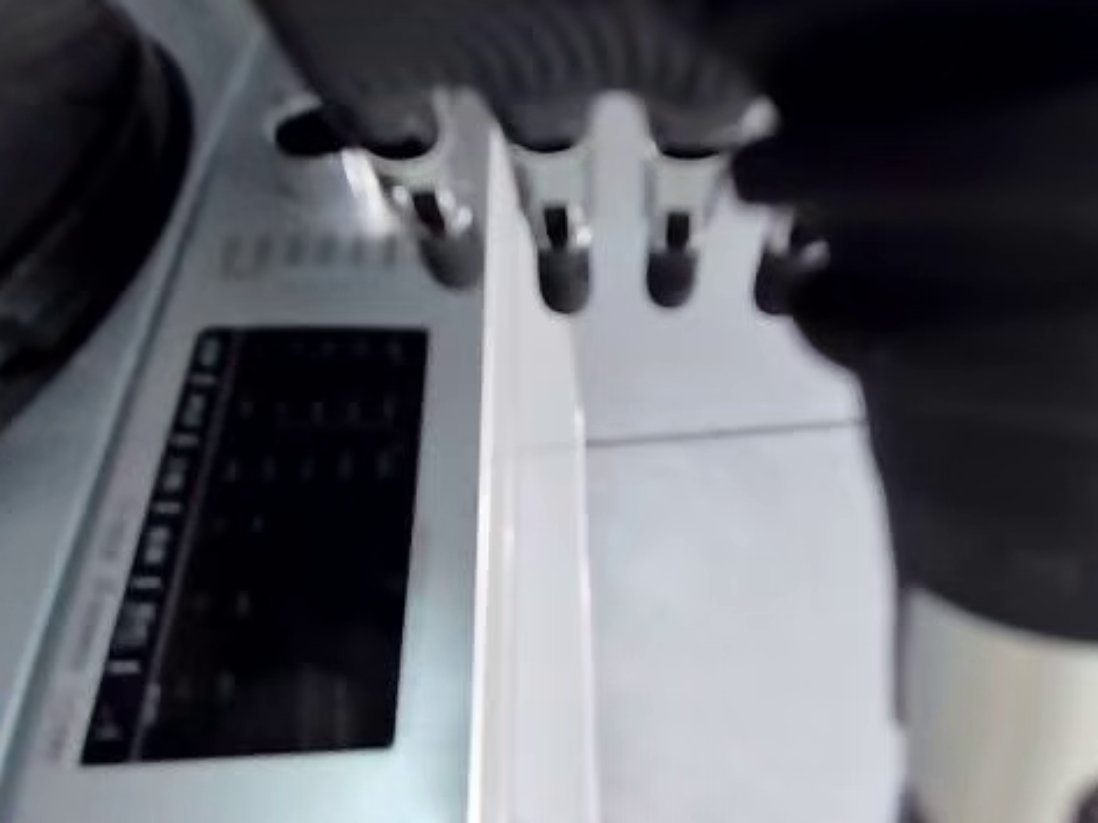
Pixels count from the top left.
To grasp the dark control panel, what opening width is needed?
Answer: 8.9cm
